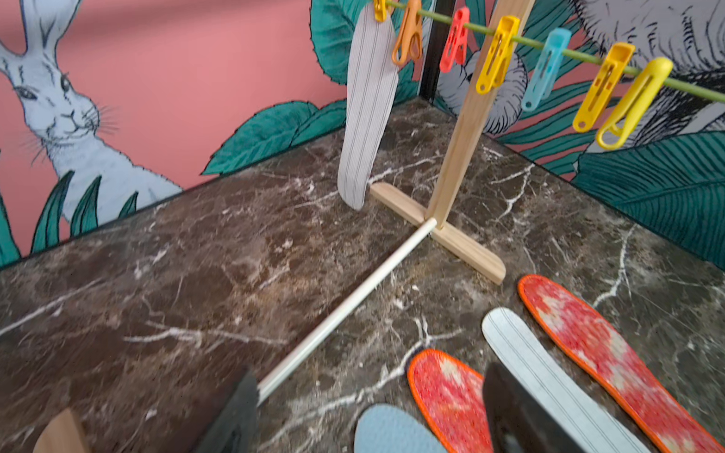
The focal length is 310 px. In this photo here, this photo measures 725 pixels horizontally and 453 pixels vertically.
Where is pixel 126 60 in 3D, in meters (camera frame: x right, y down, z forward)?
(-0.285, -0.189, 0.368)

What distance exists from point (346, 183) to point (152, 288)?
0.882 feet

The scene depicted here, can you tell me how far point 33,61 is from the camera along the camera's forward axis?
319 millimetres

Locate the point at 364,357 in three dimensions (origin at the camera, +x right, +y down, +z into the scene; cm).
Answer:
(0.2, 12.8, 33.9)

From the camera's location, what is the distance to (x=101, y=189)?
431mm

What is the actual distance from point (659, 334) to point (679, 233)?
0.26 metres

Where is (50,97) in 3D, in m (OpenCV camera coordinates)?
(-0.349, -0.136, 0.344)

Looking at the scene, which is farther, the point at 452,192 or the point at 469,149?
the point at 452,192

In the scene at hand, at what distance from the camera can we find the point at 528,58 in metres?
0.57

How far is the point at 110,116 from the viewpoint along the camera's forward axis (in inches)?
15.38

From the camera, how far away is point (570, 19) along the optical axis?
49.2cm

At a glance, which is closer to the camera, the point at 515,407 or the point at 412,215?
the point at 515,407

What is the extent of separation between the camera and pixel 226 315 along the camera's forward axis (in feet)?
1.18

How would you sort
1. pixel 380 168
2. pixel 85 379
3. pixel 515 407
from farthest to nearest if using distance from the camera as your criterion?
pixel 380 168 > pixel 85 379 > pixel 515 407

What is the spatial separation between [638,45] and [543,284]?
1.236ft

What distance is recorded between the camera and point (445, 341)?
13.98 inches

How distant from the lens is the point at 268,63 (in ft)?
1.58

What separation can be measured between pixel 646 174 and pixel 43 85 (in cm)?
85.2

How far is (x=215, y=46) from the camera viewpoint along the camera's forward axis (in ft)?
1.38

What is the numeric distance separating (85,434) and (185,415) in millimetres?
80

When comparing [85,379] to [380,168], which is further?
[380,168]

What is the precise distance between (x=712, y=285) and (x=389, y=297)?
442 mm

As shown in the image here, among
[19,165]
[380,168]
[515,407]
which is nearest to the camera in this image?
[515,407]
